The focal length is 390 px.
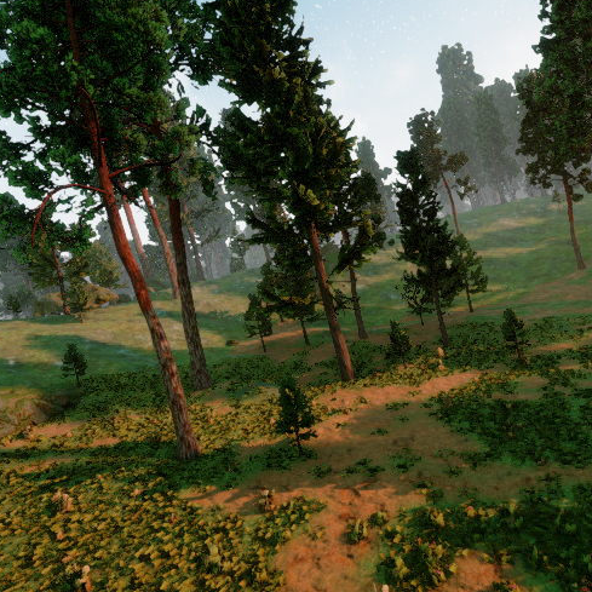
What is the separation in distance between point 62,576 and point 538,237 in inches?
2838

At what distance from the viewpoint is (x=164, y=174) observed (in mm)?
22939

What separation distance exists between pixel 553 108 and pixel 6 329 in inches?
2660

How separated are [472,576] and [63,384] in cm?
2857

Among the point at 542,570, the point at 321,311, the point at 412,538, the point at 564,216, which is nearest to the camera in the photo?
the point at 542,570

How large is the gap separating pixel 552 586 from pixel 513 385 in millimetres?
14169

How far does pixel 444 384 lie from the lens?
78.8 feet

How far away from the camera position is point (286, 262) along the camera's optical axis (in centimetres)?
3094

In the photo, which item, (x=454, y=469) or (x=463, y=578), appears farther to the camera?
(x=454, y=469)

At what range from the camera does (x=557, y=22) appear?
31009 millimetres

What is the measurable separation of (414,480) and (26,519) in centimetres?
1436

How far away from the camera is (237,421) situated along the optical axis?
22584 mm

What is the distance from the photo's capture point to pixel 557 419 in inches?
625

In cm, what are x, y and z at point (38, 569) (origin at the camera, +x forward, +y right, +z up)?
(1179, -736, -787)

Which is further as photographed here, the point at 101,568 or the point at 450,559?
the point at 101,568

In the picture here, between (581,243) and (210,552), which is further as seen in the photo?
(581,243)

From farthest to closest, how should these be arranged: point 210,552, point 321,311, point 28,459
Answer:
point 321,311
point 28,459
point 210,552

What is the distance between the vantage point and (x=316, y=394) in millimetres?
26738

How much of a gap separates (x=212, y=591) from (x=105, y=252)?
80998 millimetres

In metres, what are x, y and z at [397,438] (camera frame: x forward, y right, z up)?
(17.73, 4.77, -6.62)

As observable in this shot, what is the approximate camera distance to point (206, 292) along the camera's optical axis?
7092 centimetres

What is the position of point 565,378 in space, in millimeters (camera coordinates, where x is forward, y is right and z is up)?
(20627, 15095, -4596)

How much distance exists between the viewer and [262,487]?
15.7 metres
